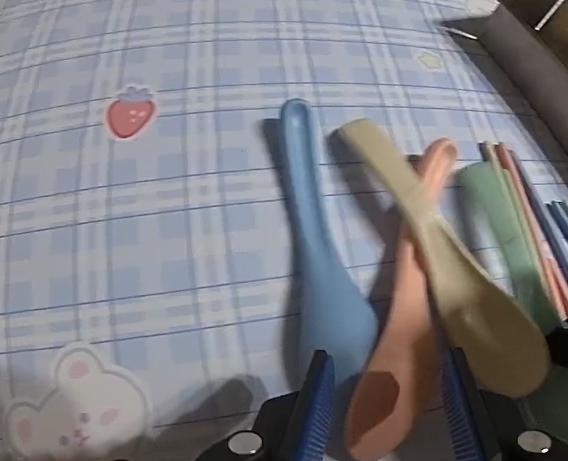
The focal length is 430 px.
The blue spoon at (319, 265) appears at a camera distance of 7 inches.
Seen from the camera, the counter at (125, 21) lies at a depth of 9 inches.
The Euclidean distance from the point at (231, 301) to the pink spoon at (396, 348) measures 3 inches.
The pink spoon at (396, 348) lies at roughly 6 inches from the camera.
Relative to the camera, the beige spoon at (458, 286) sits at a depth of 7 inches.
